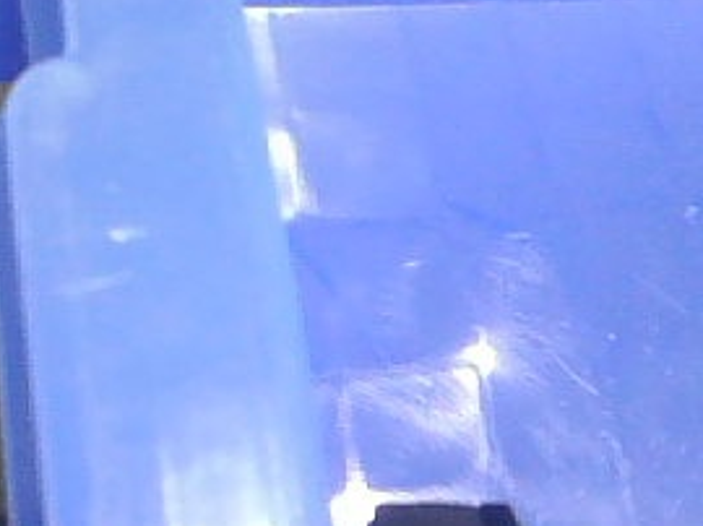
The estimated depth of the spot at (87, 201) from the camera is 0.089 m.
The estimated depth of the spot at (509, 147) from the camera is 0.321 m.
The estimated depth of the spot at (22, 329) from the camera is 0.086 m.
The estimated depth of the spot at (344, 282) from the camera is 0.300 m.
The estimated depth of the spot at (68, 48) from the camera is 0.095 m.
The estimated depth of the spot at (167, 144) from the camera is 0.093 m.
